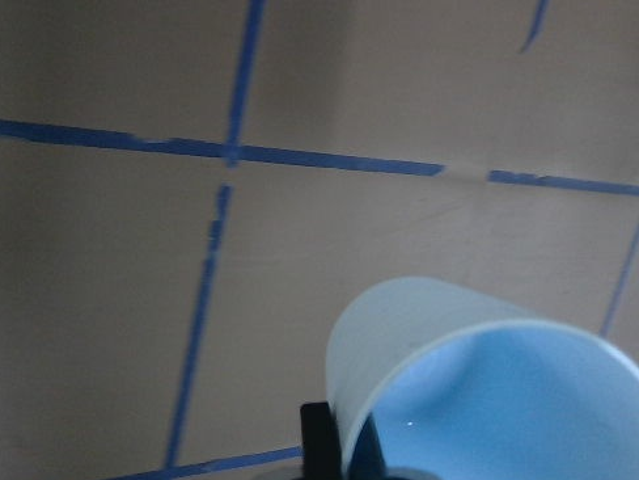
- the point at (592,264) depth estimate: 64 cm
- the point at (248,331) camera depth: 44 cm
- depth at the point at (512,96): 50 cm
